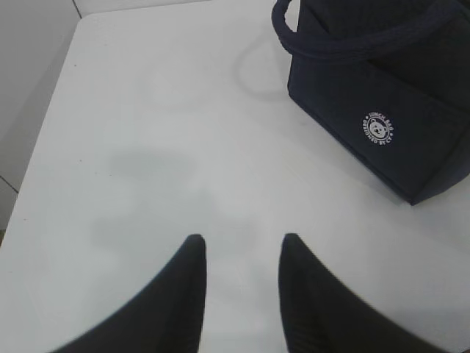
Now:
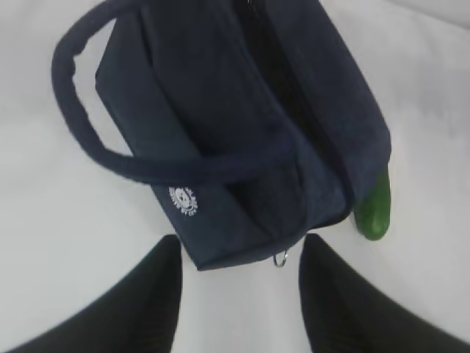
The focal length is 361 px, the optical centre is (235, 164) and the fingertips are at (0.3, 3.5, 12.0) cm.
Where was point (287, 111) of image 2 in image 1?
out of view
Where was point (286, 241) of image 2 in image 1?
out of view
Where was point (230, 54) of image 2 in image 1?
out of view
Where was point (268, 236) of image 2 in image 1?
[467, 113]
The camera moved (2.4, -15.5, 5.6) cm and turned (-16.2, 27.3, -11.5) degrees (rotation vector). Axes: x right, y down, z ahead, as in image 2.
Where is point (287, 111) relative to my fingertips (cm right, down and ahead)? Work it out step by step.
Match in image 1: out of view, so can't triangulate
Depth by eye ≈ 21.9 cm
Right of the camera = (x − centre x) × depth / focal length = (287 − 235) × 21.9 / 361 = 3.2 cm
Down from the camera = (y − centre y) × depth / focal length = (111 − 164) × 21.9 / 361 = -3.2 cm
Offset = (right, down, depth) − fingertips = (3.2, -3.2, 21.9) − (0.3, 3.5, 12.0) = (2.9, -6.7, 9.9) cm
Is that point where the fingertips would close? no
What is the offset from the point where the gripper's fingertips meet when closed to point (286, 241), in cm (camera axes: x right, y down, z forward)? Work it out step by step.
Match in image 1: out of view, so can't triangulate
Depth by eye ≈ 24.9 cm
Right of the camera = (x − centre x) × depth / focal length = (286 − 235) × 24.9 / 361 = 3.5 cm
Down from the camera = (y − centre y) × depth / focal length = (241 − 164) × 24.9 / 361 = 5.3 cm
Offset = (right, down, depth) − fingertips = (3.5, 5.3, 24.9) − (0.3, 3.5, 12.0) = (3.2, 1.8, 12.9) cm
Is that point where the fingertips would close? no
